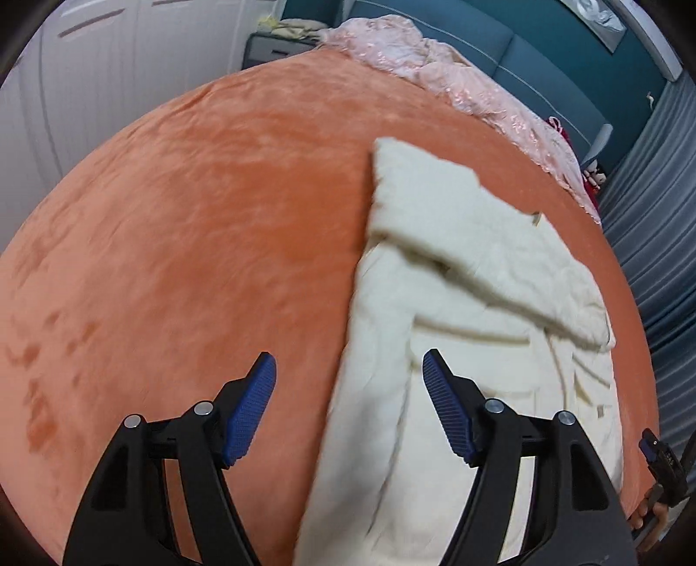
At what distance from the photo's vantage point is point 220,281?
18.9 centimetres

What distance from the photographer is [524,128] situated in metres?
0.919

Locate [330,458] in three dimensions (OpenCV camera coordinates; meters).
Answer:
(-0.010, 0.105, 0.137)

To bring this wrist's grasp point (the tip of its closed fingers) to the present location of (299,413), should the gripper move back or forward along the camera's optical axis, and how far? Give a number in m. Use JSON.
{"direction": "forward", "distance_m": 0.030}

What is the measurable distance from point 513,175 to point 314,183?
0.640 m

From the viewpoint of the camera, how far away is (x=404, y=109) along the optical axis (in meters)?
0.580

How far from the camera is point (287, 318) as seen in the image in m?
0.194

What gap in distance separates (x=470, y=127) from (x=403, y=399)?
919mm

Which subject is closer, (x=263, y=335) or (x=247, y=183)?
(x=263, y=335)

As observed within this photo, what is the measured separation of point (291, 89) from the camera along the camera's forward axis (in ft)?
1.432

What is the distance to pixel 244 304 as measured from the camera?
0.188 m

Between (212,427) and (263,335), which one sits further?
(263,335)

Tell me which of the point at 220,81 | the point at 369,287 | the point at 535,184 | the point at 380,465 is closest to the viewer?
the point at 380,465

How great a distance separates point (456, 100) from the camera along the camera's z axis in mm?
847

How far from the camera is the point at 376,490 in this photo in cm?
12.9

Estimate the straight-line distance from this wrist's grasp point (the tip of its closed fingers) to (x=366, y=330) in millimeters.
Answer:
61

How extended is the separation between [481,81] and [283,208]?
126.6 cm

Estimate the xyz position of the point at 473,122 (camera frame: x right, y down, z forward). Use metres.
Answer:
(0.488, -0.626, 0.822)

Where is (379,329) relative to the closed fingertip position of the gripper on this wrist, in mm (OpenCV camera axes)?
(24, -1, 63)

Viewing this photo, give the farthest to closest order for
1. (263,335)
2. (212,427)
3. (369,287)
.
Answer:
(369,287), (263,335), (212,427)

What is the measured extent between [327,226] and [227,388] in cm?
19.8

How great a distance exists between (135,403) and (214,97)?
18.03 inches

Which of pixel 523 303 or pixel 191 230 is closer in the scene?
pixel 191 230

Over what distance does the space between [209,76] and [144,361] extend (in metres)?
1.489

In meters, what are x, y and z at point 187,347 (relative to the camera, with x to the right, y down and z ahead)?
(-0.109, 0.043, 0.155)

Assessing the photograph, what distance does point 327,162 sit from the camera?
12.51 inches

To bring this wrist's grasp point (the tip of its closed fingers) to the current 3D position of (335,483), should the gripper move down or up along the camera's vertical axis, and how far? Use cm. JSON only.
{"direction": "down", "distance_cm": 8.4}
